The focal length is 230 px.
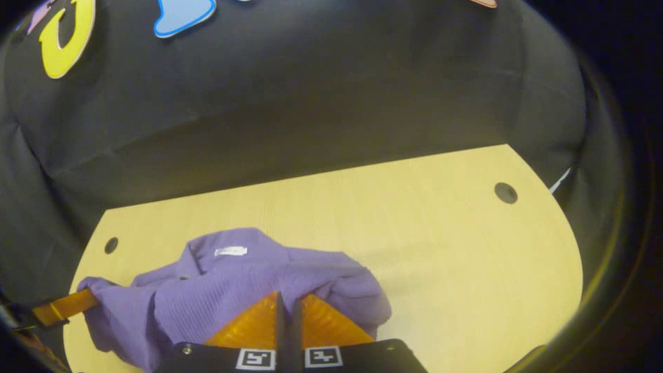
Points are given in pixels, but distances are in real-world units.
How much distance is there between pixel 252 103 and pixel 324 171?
205 mm

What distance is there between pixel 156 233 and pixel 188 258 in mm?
166

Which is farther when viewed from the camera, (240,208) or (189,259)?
(240,208)

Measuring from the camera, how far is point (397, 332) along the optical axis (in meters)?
0.20

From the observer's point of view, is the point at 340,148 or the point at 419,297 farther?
the point at 340,148

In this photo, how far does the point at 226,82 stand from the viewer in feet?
0.93

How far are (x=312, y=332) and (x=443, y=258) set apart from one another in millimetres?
252

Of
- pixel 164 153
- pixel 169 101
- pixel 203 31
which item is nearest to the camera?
pixel 203 31

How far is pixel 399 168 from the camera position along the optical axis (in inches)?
17.01

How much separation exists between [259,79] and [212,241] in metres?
0.30

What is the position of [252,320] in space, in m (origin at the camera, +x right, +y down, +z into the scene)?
(-0.037, 0.080, 0.093)

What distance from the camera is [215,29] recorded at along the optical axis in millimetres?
217

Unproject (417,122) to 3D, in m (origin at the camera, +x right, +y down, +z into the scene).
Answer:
(0.160, -0.130, 0.375)

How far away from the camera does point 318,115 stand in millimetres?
350

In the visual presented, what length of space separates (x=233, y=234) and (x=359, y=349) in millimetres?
311

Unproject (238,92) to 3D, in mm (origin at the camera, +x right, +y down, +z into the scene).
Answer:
(-139, -170, 301)

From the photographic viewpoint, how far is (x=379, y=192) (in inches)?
15.41

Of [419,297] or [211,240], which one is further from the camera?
[211,240]

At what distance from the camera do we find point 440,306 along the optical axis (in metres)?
0.22

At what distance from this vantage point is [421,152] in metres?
0.43

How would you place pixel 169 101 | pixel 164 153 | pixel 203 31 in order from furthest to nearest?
pixel 164 153, pixel 169 101, pixel 203 31

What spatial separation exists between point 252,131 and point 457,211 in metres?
0.38

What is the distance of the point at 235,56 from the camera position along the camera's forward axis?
25.6 cm
